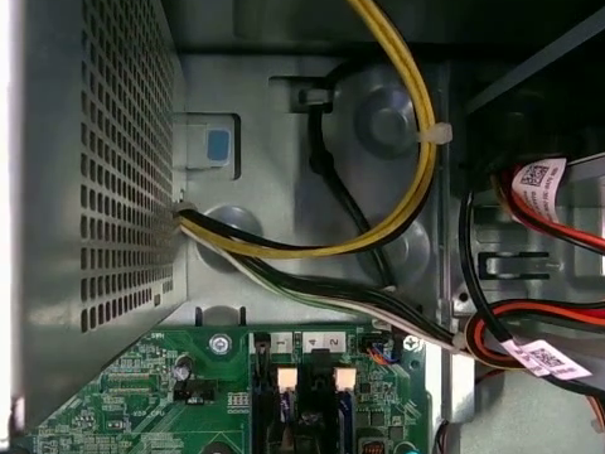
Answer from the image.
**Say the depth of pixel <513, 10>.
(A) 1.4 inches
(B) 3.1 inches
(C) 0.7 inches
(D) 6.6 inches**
D

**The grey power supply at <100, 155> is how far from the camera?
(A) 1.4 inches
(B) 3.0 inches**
B

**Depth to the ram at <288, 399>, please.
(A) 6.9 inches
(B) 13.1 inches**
A

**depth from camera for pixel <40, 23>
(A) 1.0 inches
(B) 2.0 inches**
B

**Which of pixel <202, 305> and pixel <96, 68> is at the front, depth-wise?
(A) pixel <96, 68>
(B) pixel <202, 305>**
A

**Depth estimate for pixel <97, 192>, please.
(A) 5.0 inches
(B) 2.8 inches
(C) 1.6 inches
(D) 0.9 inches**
B

